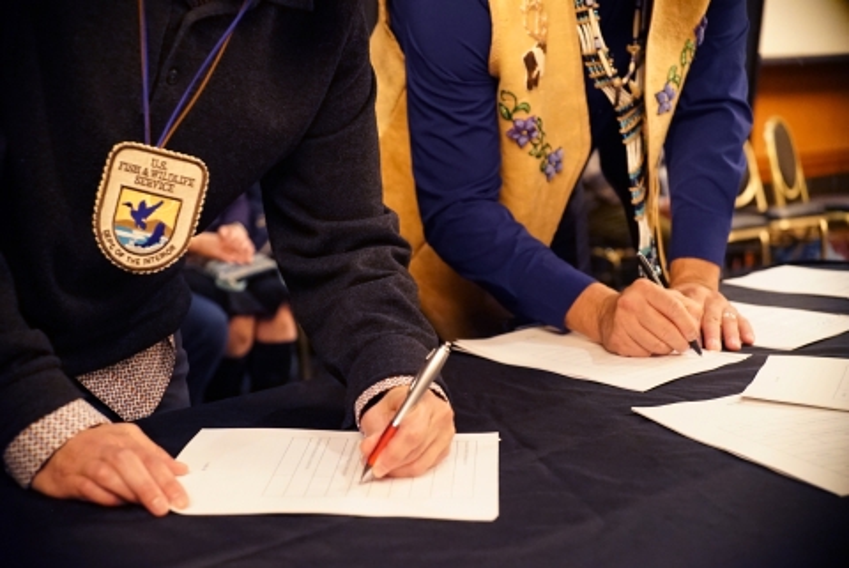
Width-wise, the patch with bird emblem seen at 147,206 comes in at 9 centimetres.
At its longest, the document on table seen at 331,478 measures roughly 26 centimetres.
The patch with bird emblem seen at 147,206 sits 119 centimetres from the camera.
